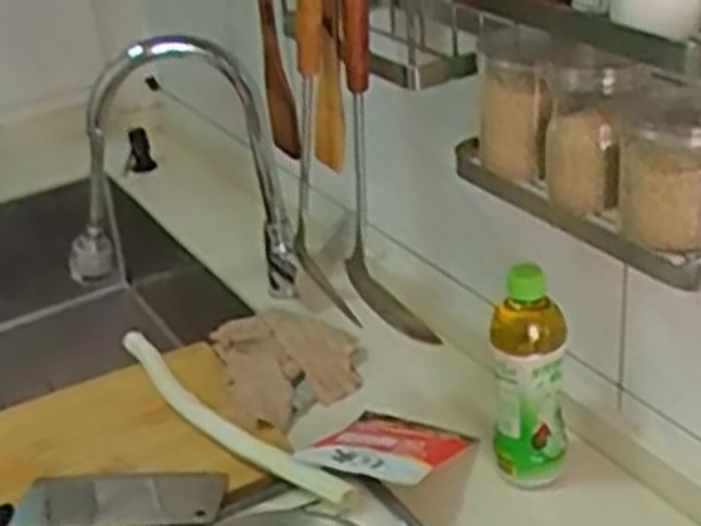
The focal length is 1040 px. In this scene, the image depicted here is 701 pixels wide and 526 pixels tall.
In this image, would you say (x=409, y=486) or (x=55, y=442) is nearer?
(x=409, y=486)

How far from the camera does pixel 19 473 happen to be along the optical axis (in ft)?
3.39

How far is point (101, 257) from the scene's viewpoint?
47.95 inches

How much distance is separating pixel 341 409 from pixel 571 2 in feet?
1.76

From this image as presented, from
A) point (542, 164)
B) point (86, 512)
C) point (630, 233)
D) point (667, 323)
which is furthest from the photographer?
point (86, 512)

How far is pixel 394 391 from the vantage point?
116.9 cm

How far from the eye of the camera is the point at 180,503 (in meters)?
0.96

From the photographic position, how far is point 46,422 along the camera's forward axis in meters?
1.04

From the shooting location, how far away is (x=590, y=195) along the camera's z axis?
74.4cm

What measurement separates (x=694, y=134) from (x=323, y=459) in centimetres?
45.6

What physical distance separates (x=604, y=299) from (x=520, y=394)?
113 mm

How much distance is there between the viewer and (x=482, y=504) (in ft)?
3.12

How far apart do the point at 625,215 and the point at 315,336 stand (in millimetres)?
492

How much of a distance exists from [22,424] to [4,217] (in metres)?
0.77

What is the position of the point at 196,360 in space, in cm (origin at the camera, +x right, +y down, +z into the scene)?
(-16.2, 10.2, 109.6)

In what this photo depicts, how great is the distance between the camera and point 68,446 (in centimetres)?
103.2

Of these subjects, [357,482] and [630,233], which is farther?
[357,482]

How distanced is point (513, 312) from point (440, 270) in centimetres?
25.7

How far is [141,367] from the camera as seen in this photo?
1.11 metres

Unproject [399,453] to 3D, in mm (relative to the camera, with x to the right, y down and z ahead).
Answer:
(44, 170, 925)

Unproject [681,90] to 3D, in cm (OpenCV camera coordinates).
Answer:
(21.7, -11.3, 67.6)

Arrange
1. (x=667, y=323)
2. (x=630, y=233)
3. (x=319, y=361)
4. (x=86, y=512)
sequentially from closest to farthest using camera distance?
1. (x=630, y=233)
2. (x=667, y=323)
3. (x=86, y=512)
4. (x=319, y=361)
